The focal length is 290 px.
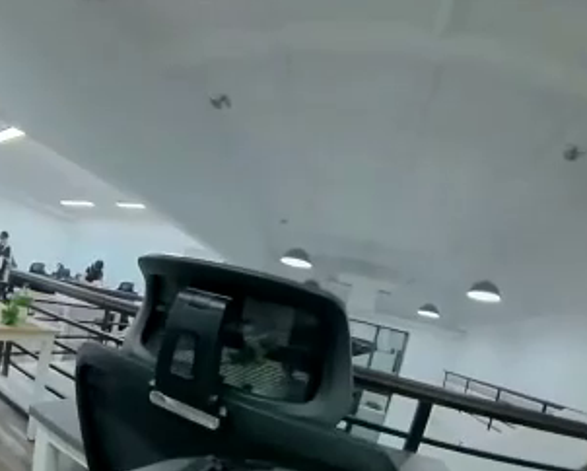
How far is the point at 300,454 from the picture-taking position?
0.861 feet

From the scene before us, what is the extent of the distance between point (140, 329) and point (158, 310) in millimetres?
42

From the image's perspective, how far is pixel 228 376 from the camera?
307 millimetres

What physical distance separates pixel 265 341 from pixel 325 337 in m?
0.072

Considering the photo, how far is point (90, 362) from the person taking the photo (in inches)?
13.55

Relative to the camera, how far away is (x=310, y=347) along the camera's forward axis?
33.6 cm

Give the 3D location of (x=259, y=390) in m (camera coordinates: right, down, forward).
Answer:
(-0.034, 0.181, 0.312)

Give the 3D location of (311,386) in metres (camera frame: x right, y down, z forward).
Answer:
(0.029, 0.178, 0.327)

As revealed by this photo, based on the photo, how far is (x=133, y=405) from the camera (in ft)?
1.080

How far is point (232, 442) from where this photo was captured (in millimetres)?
278

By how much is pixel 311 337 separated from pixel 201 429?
183 mm

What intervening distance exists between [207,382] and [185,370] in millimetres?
30

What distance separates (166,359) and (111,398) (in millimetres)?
200

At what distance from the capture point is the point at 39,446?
411 millimetres

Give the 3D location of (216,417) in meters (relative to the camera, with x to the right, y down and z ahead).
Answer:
(-0.073, 0.188, 0.257)

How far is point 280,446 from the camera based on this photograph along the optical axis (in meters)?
0.263

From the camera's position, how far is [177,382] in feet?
0.846
